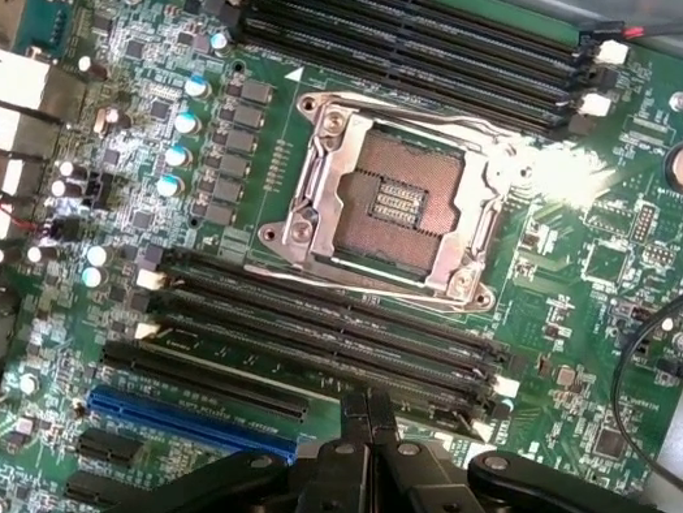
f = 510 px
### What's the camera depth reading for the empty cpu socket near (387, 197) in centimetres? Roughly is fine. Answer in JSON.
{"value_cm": 21}

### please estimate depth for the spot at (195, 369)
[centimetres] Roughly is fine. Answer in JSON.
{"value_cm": 21}

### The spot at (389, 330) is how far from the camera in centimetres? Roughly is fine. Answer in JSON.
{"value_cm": 22}

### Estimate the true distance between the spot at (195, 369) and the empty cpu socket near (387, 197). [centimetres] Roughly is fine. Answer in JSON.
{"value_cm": 11}

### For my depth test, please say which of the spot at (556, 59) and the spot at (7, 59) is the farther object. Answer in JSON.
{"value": "spot at (556, 59)"}

